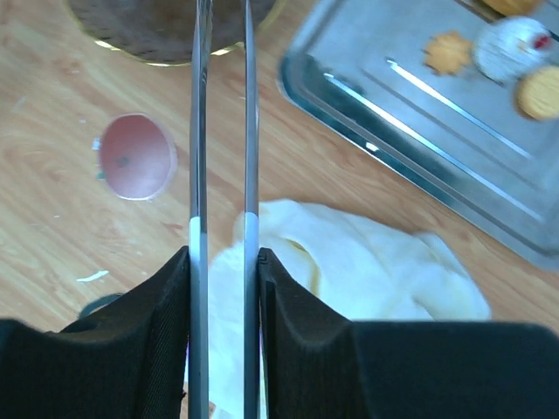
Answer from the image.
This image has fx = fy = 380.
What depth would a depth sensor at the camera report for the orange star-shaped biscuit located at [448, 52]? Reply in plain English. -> From where the picture was taken, the orange star-shaped biscuit located at [448, 52] is about 37.8 centimetres away.
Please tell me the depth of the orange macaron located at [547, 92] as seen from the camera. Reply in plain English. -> Measured from the camera, the orange macaron located at [547, 92] is 37.9 centimetres away.
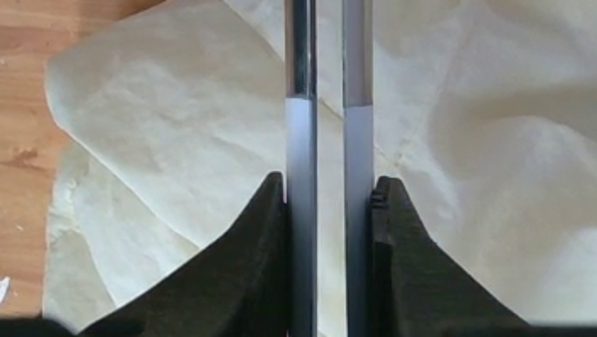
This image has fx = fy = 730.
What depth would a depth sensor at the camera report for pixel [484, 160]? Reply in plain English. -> From where the picture was taken, pixel [484, 160] is about 20.3 centimetres away.
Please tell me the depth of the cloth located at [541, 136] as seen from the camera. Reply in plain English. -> Measured from the camera, the cloth located at [541, 136] is 21.1 centimetres away.
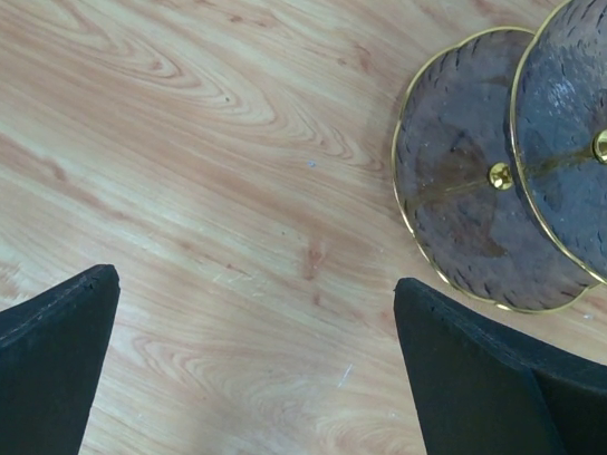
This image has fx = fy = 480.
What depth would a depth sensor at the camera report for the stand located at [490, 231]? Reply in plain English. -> From where the picture was taken, the stand located at [490, 231] is about 43.7 centimetres away.
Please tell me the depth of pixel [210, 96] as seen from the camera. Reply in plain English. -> Measured from the camera, pixel [210, 96] is 38.5 centimetres away.
